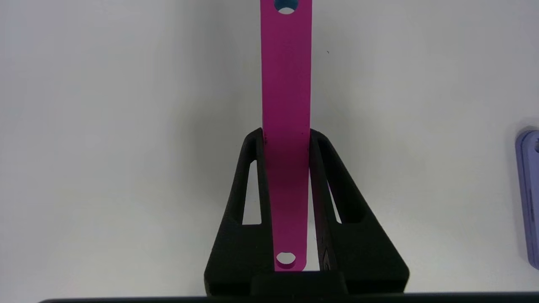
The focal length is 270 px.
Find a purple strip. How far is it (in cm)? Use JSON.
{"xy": [530, 198], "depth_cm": 15.9}
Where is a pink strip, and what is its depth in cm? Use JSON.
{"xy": [286, 84], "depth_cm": 10.9}
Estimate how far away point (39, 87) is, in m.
0.169
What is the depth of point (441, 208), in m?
0.166
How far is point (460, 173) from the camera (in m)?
0.164
